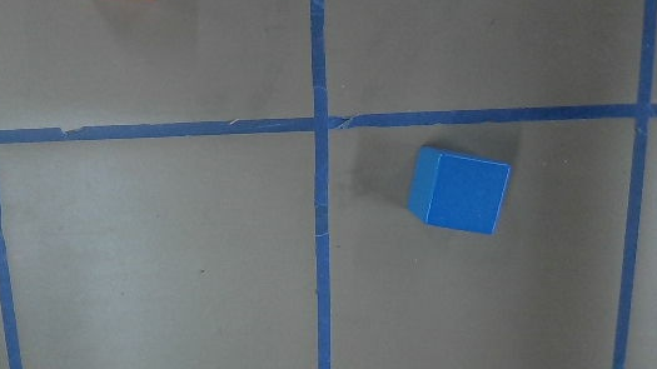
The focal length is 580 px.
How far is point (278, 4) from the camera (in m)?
0.41
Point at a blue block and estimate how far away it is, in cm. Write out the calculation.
Position in the image: (456, 189)
Opposite edges: (412, 181), (502, 201)
Size in the image = √((502 − 412)² + (201 − 181)²) = 92 px
Actual size ≈ 6.4 cm
Depth = focal length × actual size / size in the image = 580 × 6.4 / 92 = 40.3 cm
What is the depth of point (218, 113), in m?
0.42
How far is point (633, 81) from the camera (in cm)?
42.3
